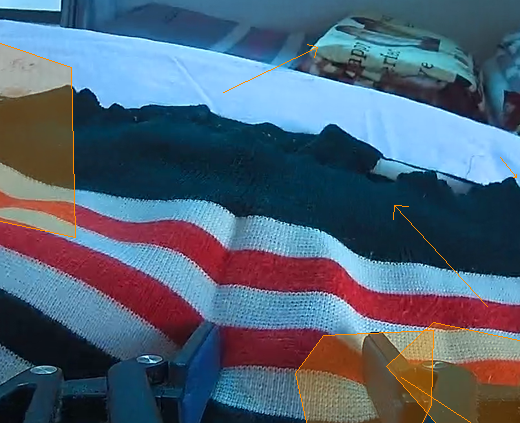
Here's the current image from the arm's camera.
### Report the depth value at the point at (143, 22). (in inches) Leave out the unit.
61.7

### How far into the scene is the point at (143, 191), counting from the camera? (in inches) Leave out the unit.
8.2

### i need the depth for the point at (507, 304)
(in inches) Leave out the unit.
7.1

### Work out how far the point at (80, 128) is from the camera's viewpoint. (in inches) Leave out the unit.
10.7

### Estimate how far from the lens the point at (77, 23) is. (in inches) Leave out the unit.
68.5

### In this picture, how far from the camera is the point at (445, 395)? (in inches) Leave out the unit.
3.1

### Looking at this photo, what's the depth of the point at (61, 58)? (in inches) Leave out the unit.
16.5

